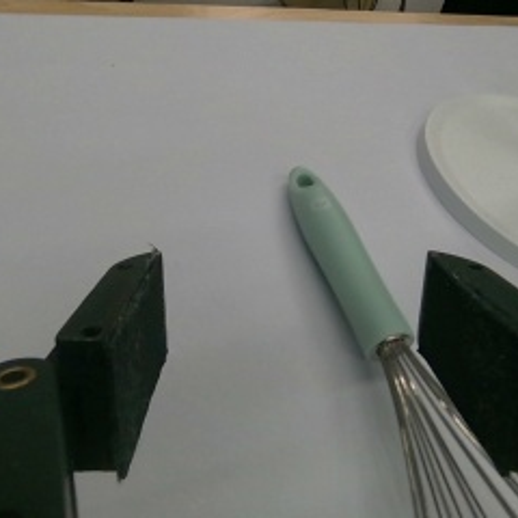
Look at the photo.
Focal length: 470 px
Q: Width across the mint-green handle, please.
A: 23 millimeters
Q: I'd like the distance from the camera to the mint-green handle.
A: 217 millimeters
